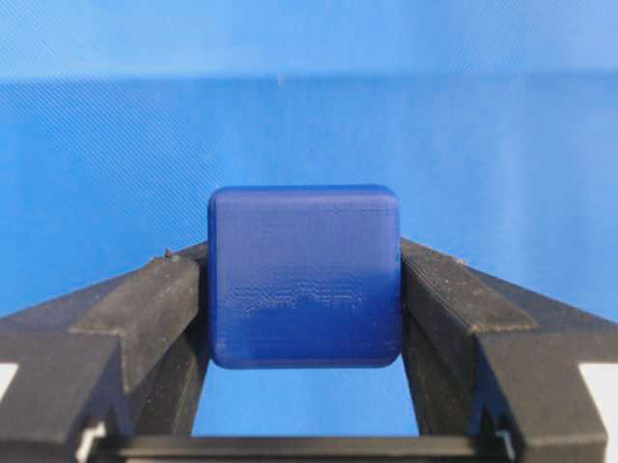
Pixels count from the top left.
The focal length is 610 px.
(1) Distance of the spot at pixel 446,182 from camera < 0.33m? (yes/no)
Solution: Yes
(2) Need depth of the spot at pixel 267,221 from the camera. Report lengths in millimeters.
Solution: 128mm
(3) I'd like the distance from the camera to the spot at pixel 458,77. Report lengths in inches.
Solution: 9in
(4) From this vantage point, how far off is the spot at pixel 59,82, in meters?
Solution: 0.23m
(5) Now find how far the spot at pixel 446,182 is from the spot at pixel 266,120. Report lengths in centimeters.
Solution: 7cm
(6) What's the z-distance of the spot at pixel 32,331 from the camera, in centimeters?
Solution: 9cm
